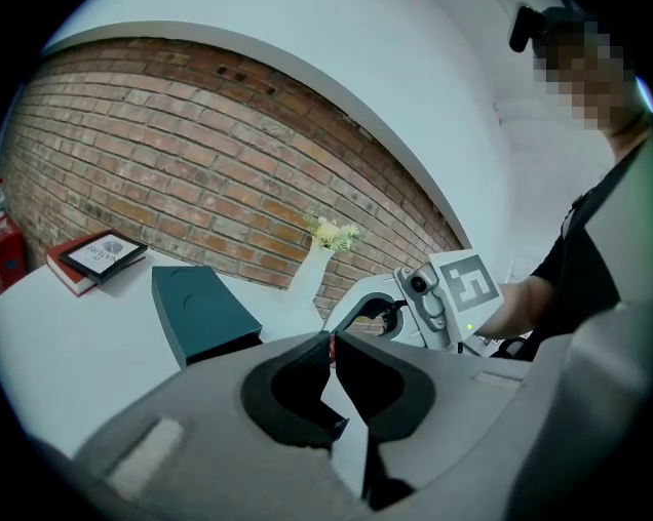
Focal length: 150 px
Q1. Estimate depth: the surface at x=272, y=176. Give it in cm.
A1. 44.4

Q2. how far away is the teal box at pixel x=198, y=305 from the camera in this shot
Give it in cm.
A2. 23.6

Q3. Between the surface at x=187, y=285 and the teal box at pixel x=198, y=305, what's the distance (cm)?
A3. 6.4

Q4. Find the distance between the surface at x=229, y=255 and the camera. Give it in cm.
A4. 47.6

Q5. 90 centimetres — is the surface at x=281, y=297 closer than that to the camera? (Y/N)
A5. Y

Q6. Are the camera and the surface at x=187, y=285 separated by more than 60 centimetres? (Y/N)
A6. N

